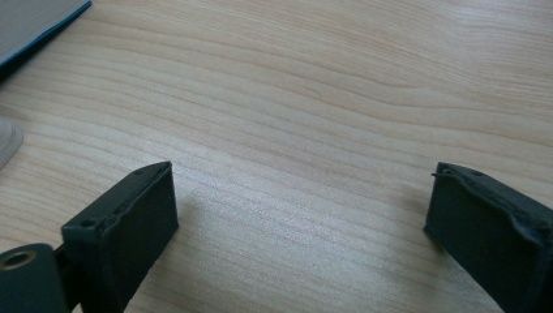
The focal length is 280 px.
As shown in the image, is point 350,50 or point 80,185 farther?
point 350,50

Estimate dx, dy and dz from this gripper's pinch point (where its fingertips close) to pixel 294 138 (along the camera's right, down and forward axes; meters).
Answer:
(-0.002, -0.013, 0.000)

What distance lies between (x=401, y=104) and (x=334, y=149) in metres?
0.04

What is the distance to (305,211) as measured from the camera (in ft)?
0.33

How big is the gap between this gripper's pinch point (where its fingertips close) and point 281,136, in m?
0.02

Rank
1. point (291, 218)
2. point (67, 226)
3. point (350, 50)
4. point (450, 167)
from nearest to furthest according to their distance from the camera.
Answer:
point (67, 226) → point (450, 167) → point (291, 218) → point (350, 50)

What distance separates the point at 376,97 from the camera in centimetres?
12.1

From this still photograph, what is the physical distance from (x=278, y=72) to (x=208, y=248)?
0.260 feet

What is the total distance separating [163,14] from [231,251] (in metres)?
0.12

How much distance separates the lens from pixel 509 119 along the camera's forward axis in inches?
4.54

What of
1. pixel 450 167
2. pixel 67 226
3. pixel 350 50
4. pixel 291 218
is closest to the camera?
pixel 67 226

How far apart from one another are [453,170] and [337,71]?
68 millimetres

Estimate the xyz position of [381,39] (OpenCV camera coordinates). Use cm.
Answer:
(5.0, -5.6, 13.5)

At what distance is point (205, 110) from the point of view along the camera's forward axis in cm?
11.9

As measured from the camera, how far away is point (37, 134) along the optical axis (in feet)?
0.38

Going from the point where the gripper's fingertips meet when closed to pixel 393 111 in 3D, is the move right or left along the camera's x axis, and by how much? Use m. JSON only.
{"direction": "right", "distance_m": 0.040}

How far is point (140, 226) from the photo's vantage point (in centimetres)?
6.7

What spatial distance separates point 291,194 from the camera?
10.3 centimetres

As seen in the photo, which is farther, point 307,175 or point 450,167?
point 307,175

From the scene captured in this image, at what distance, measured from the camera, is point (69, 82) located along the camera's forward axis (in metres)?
0.13

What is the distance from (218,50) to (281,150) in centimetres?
6.1

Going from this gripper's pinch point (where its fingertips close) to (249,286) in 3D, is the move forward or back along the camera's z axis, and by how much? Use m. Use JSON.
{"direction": "back", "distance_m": 0.022}

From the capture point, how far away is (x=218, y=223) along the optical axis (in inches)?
3.88

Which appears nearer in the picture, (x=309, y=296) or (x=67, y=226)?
(x=67, y=226)

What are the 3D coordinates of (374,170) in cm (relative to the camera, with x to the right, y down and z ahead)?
(3.7, 0.5, 10.7)

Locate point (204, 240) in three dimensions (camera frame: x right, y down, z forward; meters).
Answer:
(-0.024, 0.029, 0.096)

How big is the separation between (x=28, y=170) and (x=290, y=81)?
0.11m
